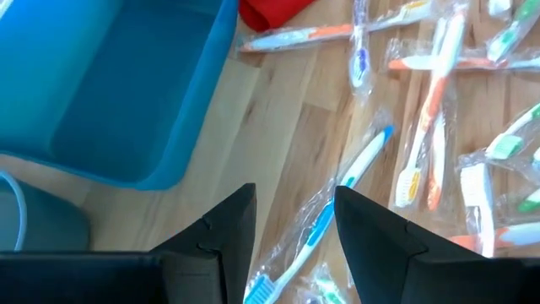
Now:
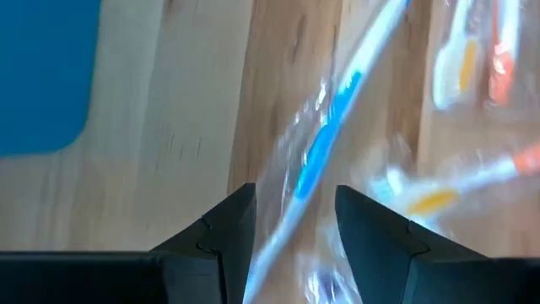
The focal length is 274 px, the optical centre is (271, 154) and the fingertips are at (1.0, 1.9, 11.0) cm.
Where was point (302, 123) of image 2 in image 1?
[316, 200]
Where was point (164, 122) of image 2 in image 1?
[232, 185]
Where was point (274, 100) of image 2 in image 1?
[300, 185]
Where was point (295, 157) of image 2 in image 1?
[309, 221]
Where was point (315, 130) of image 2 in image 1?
[323, 205]
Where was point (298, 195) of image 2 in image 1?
[308, 243]
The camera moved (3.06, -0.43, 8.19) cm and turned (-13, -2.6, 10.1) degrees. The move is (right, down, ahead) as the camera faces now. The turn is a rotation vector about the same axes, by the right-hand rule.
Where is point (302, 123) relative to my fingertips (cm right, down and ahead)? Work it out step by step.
Match in image 1: (316, 200)
Lens distortion: small
Corrected for the turn = (316, 200) rotated by (13, 2.6, -10.1) degrees = (330, 128)
Disparity in x = 330 - 302 = 28 px
Pixels from centre = 330 - 271 = 59 px
Depth = (focal length · move right - pixels from centre · move ahead) / disparity = (274 · 3.06 - 59 · 8.19) / 28 = (838.44 - 483.21) / 28 = 355.23 / 28 = 12.7 cm
Right of the camera = (x - centre x) · depth / focal length = (302 - 271) · 12.7 / 274 = 1.4 cm
Down from the camera = (y - centre y) · depth / focal length = (123 - 154) · 12.7 / 274 = -1.4 cm
From the fingertips = (right, down, depth) - fingertips = (1.4, -1.4, 12.7) - (1.0, 1.9, 11.0) = (0.4, -3.3, 1.7) cm
Between the fingers? no
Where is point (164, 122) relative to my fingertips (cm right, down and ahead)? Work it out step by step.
Match in image 1: (232, 185)
Lens distortion: small
Corrected for the turn = (232, 185) rotated by (13, 2.6, -10.1) degrees = (245, 128)
Disparity in x = 245 - 164 = 81 px
Pixels from centre = 245 - 271 = -26 px
Depth = (focal length · move right - pixels from centre · move ahead) / disparity = (274 · 3.06 - (-26) · 8.19) / 81 = (838.44 - (-212.94)) / 81 = 1051.38 / 81 = 13.0 cm
Right of the camera = (x - centre x) · depth / focal length = (164 - 271) · 13.0 / 274 = -5.1 cm
Down from the camera = (y - centre y) · depth / focal length = (122 - 154) · 13.0 / 274 = -1.5 cm
From the fingertips = (right, down, depth) - fingertips = (-5.1, -1.5, 13.0) - (1.0, 1.9, 11.0) = (-6.1, -3.4, 2.0) cm
Between the fingers? no
